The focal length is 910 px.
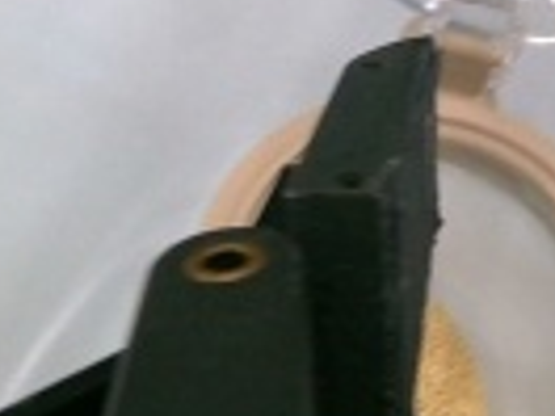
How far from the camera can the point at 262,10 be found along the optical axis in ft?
0.939

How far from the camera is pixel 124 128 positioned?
0.263 metres

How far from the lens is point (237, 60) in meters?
0.277

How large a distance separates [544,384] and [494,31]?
0.122 meters

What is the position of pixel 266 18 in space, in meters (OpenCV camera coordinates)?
(-0.003, -0.058, 0.285)

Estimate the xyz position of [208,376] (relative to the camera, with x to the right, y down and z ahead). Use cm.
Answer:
(-0.4, 1.1, 6.5)

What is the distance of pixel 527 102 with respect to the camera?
284mm

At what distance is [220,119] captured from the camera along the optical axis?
0.268 meters

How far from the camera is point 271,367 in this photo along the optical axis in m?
0.065

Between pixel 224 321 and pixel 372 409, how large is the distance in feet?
0.064

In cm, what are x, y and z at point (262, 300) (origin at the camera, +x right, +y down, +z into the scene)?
(-0.1, 0.7, 7.2)

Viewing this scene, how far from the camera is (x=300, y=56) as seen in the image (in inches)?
11.05

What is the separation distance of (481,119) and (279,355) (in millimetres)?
110

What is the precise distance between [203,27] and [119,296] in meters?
0.085

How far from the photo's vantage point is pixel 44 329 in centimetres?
23.9

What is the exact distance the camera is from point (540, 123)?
281 millimetres

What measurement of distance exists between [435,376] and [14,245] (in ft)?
0.359
